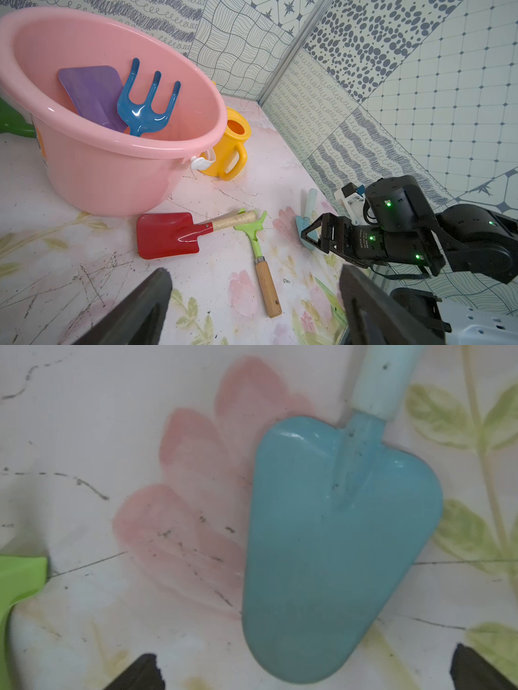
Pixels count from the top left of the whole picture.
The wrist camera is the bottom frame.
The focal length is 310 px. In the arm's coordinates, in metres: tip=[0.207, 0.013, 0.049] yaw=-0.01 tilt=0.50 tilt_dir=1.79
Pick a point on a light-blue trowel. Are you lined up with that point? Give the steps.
Light-blue trowel: at (339, 558)
Spot straight below the gripper: (312, 634)
Gap right in the picture ≈ 0.010 m
Gap up in the picture ≈ 0.027 m
Picture right, in the arm's axes = (cos(yaw), sin(yaw)) = (cos(-0.01), sin(-0.01)) = (1.000, -0.010)
Picture up, in the arm's axes = (-sin(yaw), cos(yaw)) = (0.010, 1.000)
Move = gap right · picture right + gap up · picture up = 0.010 · (1.000, -0.010) + 0.027 · (0.010, 1.000) = (0.010, 0.027) m
New position = tip + move = (0.207, 0.013) + (0.010, 0.027) = (0.217, 0.040) m
Length of the move = √(0.010² + 0.027²) = 0.029 m
Lined up (within 0.02 m)? 0.029 ≥ 0.02, so no
